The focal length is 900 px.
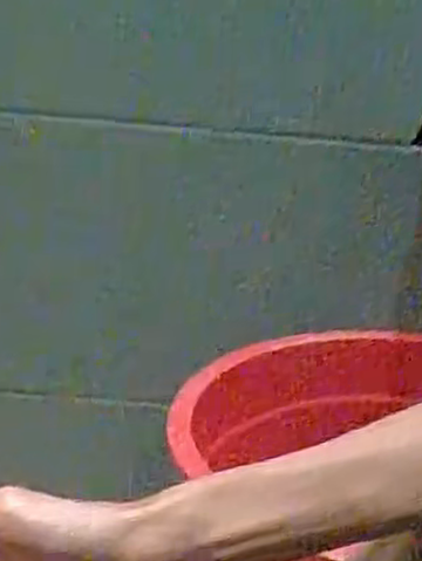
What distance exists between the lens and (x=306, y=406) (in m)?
0.927

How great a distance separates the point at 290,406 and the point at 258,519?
500mm

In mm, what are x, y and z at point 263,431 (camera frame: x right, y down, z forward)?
(53, 156, 918)

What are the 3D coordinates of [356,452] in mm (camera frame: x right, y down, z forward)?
(74, 87, 446)

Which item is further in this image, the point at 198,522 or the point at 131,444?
the point at 131,444

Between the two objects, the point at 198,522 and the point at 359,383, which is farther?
the point at 359,383

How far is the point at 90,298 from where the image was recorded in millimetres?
843

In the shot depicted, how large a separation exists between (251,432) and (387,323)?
0.622ft

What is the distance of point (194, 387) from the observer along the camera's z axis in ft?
2.872

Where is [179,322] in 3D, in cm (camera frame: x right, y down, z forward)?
(-3.2, 4.4, 93.8)

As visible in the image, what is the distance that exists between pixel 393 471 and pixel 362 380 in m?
0.504

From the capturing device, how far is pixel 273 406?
2.994 ft

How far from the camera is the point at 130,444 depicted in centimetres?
92.9

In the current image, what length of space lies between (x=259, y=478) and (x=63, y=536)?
0.097 meters

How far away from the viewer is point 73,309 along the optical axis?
850 millimetres

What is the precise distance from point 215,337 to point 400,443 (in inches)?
20.96

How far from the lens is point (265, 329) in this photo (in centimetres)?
96.7

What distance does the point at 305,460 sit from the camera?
0.442 m

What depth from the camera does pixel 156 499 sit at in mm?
416

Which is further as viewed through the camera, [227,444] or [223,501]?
[227,444]

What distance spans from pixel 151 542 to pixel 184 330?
21.73 inches
